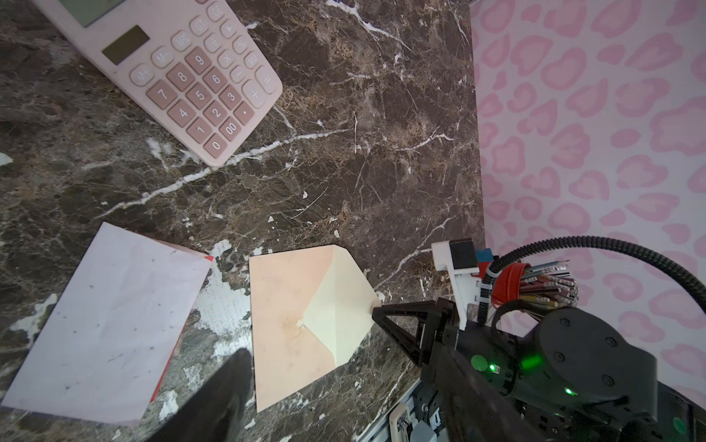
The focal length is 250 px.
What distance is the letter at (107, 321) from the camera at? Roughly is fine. 192 millimetres
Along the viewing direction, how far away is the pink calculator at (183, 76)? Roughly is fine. 207 millimetres
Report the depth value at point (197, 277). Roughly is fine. 211 millimetres
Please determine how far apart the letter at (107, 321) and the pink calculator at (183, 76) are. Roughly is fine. 193 millimetres
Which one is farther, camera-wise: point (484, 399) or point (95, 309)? point (95, 309)
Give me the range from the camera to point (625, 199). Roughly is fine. 494 millimetres
